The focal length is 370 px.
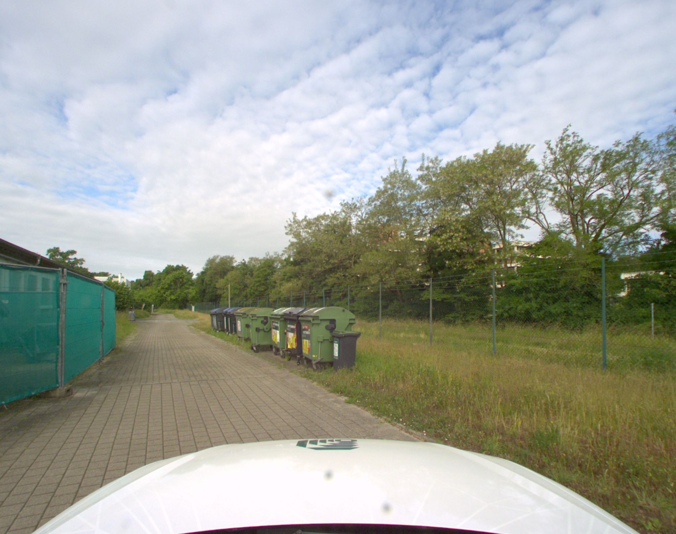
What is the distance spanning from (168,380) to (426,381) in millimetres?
4802

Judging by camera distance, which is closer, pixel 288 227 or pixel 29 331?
pixel 29 331

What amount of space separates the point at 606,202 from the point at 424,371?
20792 mm

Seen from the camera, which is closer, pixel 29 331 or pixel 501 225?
pixel 29 331

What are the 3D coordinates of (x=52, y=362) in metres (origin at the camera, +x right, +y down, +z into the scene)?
(-4.36, 1.43, 5.34)

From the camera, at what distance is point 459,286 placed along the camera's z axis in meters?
26.1

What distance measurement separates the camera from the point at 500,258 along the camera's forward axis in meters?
23.8

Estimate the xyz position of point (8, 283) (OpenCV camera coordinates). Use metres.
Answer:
(-4.32, 0.20, 4.64)

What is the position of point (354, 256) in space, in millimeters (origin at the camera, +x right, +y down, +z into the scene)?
(1883, -1222, 46507)

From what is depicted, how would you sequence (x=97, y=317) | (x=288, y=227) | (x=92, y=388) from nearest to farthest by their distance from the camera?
(x=92, y=388) → (x=97, y=317) → (x=288, y=227)

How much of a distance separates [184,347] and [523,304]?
18743 millimetres

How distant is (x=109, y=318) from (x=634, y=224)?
23.0 m

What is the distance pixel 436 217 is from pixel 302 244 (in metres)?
29.1

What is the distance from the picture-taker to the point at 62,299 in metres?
5.68

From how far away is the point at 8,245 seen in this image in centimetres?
1450

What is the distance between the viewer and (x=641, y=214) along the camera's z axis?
1998 centimetres

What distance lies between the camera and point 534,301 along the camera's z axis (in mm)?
21821

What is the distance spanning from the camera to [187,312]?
63917 mm

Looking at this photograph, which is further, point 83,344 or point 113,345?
point 113,345

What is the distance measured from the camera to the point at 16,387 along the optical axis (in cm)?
484

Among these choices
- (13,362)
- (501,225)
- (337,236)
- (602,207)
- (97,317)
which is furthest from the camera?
(337,236)

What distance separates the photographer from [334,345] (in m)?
7.71

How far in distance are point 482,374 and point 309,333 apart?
367cm
